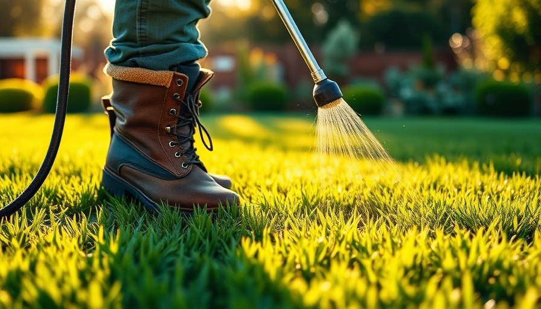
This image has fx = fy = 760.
The brown leather boot seen at 159,141 lies at a distance from the surface at 138,8 of about 0.30 m.
The distance from the camera to the boot sole seen at 134,192 is 1.72 m.
The surface at 335,97 lies at a distance from the surface at 118,49 of about 0.51 m.
From where the picture was taken, the brown leather boot seen at 159,141 is about 1.71 m away.
The distance of the boot sole seen at 134,192 from the surface at 187,151 is about 0.15 m.
Measured from the camera, the surface at 335,97 is 1.61 m away.
